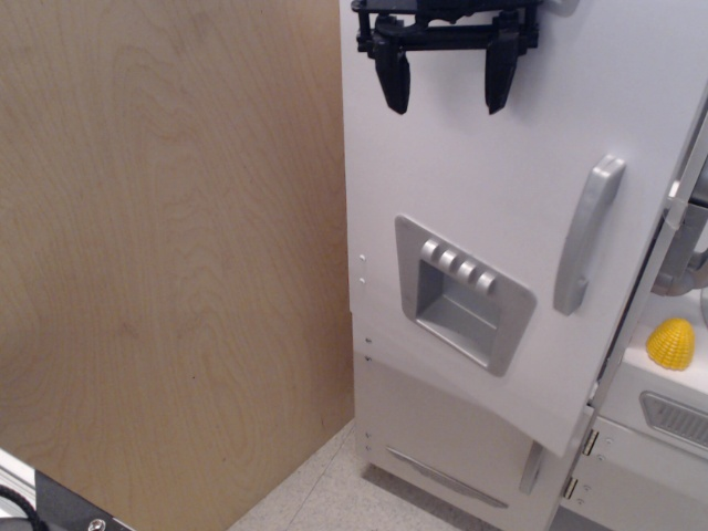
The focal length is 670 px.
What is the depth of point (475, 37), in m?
0.372
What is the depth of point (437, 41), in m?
0.377
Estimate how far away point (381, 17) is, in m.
0.381
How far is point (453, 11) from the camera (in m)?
0.354
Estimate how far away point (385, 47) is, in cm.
37.4
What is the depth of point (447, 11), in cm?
35.5
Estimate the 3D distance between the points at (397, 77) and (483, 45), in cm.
5.1
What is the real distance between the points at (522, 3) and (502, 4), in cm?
1.0
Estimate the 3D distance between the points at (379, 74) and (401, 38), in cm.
2.3
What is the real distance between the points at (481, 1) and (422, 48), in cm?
4.2
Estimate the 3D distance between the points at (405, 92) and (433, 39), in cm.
4.5
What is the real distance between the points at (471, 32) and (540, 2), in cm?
3.9
